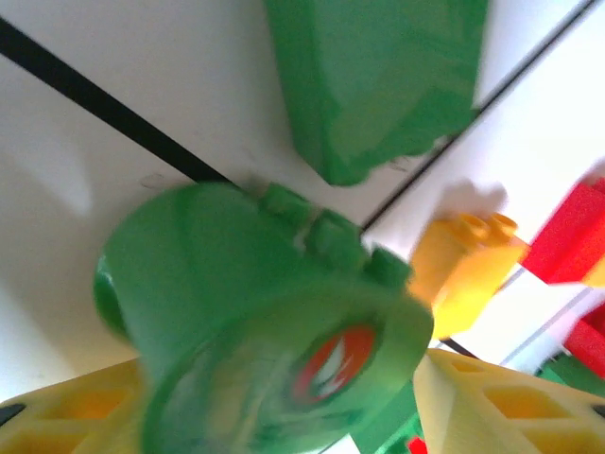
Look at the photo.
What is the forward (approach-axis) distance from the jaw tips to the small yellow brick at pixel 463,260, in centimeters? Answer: approximately 1.9 cm
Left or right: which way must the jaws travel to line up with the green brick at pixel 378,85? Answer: right
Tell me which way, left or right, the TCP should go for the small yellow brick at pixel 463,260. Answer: right
